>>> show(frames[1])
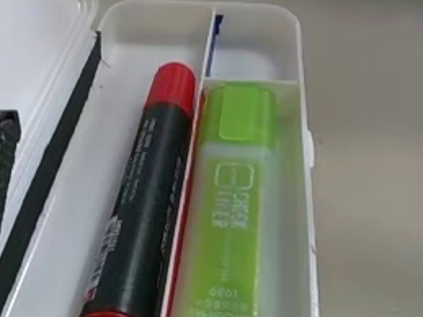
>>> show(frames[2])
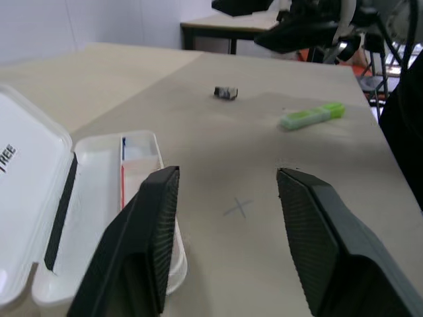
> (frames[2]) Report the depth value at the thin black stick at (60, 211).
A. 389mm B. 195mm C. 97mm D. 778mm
B. 195mm
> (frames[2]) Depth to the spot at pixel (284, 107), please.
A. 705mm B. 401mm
B. 401mm
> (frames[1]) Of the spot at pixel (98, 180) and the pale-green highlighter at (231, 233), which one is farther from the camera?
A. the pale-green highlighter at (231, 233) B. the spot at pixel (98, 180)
B. the spot at pixel (98, 180)
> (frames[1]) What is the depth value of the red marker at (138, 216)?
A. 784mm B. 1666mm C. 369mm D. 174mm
D. 174mm
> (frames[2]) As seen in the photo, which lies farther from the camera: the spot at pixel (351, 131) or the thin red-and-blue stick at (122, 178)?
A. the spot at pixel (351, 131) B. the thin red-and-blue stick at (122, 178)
A. the spot at pixel (351, 131)
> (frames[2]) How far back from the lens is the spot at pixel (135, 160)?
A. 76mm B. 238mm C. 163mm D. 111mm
B. 238mm
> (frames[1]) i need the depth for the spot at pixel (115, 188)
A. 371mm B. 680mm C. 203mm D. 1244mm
C. 203mm
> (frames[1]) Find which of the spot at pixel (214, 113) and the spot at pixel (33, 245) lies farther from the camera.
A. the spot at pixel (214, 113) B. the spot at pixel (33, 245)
A. the spot at pixel (214, 113)
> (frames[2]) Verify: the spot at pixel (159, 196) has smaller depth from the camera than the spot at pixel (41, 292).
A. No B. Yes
B. Yes
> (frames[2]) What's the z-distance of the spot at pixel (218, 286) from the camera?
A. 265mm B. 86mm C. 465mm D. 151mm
D. 151mm
